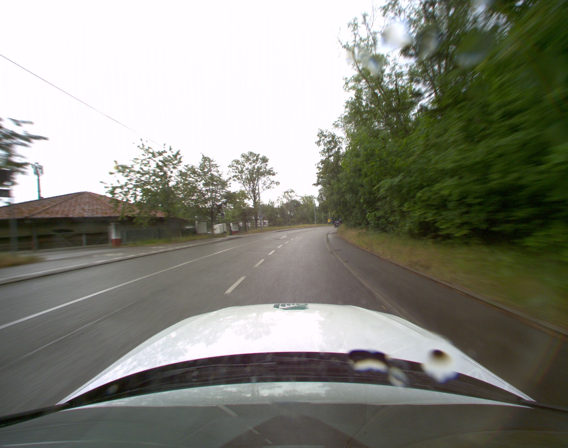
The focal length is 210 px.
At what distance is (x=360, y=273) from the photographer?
598 cm

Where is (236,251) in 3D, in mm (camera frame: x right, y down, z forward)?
(-2750, 1534, 11293)

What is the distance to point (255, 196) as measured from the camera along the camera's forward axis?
43917 mm

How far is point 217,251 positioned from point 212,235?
14.1m

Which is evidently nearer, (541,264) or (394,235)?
(541,264)

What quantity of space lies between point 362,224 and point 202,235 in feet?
52.8

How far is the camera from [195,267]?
24.5 ft

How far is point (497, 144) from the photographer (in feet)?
13.4

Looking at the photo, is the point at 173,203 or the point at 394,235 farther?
the point at 173,203

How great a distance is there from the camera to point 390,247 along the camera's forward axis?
7.96m

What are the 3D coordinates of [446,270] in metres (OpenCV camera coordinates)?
(3.62, 1.07, 4.84)

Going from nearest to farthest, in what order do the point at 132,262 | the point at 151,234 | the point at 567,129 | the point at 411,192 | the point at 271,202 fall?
the point at 567,129, the point at 411,192, the point at 132,262, the point at 151,234, the point at 271,202

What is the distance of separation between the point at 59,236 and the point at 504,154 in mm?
26653

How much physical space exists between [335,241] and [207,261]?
9554 mm

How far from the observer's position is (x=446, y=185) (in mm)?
5115

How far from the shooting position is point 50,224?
1683 centimetres

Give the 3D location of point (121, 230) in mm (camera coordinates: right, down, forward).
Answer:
(-13050, 613, 16668)

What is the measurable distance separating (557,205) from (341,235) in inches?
630

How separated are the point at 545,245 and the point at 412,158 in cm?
321

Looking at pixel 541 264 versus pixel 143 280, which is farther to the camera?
pixel 143 280

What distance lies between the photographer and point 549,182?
3701 mm

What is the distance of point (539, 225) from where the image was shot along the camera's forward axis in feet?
14.5

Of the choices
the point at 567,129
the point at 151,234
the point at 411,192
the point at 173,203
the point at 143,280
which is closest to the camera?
the point at 567,129
